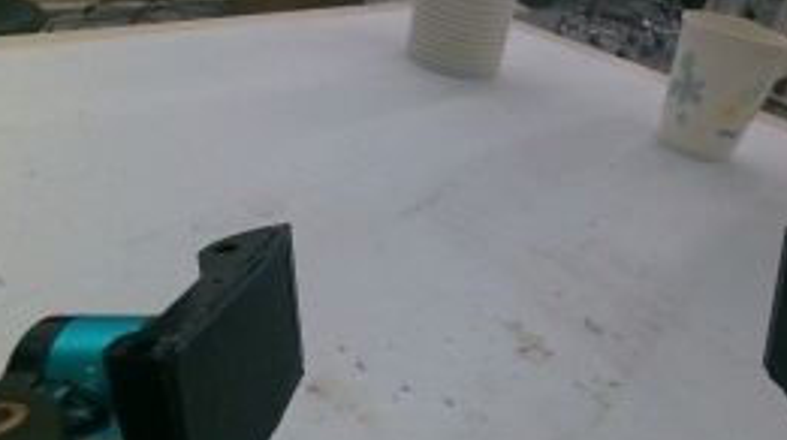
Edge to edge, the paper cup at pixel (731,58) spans 0.060m.
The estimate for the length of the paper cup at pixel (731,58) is 0.097m.
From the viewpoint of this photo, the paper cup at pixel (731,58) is 0.391m away.
